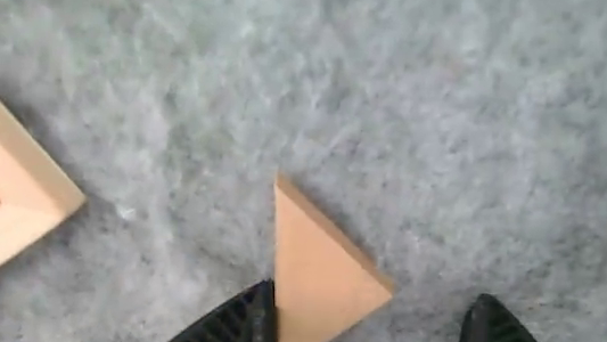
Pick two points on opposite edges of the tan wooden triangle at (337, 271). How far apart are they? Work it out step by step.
Real size ~ 2.2 cm
Opposite edges: (274, 272), (378, 271)
Size in pixels = sqrt((378 - 274)**2 + (272 - 271)**2) = 104 px
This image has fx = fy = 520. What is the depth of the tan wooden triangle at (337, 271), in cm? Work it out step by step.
Depth = focal length * real size / size in pixels = 520 * 2.2 / 104 = 11.0 cm
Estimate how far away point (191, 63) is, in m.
0.10
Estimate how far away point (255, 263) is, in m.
0.12
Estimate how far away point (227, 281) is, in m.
0.12
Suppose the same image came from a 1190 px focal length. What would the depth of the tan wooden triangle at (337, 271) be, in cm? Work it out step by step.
Depth = focal length * real size / size in pixels = 1190 * 2.2 / 104 = 25.2 cm
